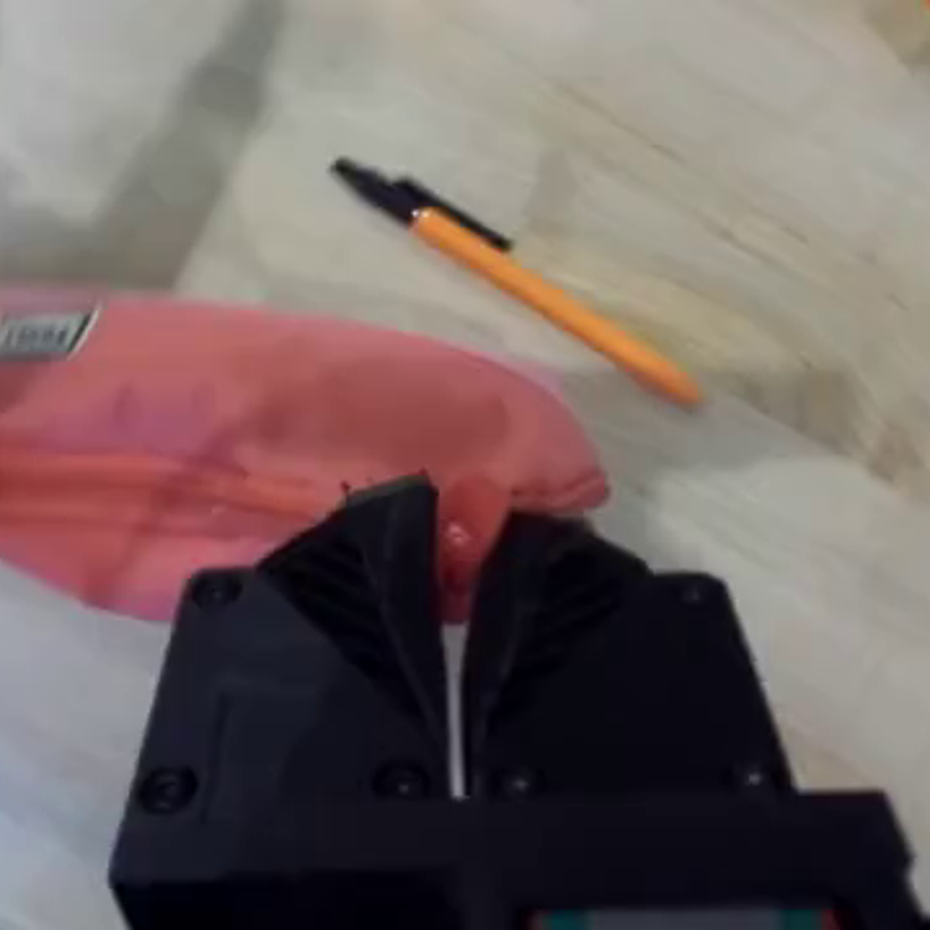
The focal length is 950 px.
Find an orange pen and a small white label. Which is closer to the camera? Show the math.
Orange pen: pixel (401, 197), depth ≈ 31.7 cm
Small white label: pixel (40, 337), depth ≈ 26.7 cm
Compare the depths: 26.7 < 31.7
Closer to the camera: small white label
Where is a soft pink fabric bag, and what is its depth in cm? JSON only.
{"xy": [148, 435], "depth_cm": 24.0}
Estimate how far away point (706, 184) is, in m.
0.327
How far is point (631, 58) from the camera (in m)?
0.326
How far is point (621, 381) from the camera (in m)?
0.328
